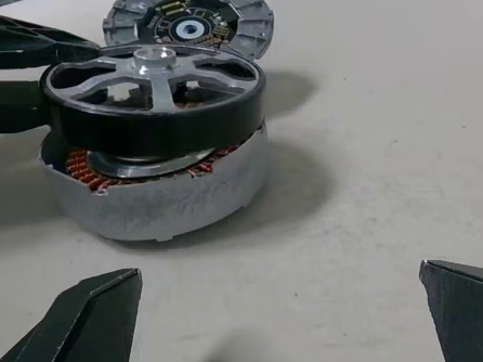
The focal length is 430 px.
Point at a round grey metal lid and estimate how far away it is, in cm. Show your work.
Location: (211, 10)
Endpoints: (113, 4), (273, 19)
Apparent span = √((273 - 113)² + (19 - 4)²) = 161 px
True span ≈ 8.8 cm
Depth = focal length · true span / apparent span = 430 · 8.8 / 161 = 23.5 cm
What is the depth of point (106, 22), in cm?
22.6
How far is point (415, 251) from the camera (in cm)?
14.3
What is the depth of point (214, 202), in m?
0.15
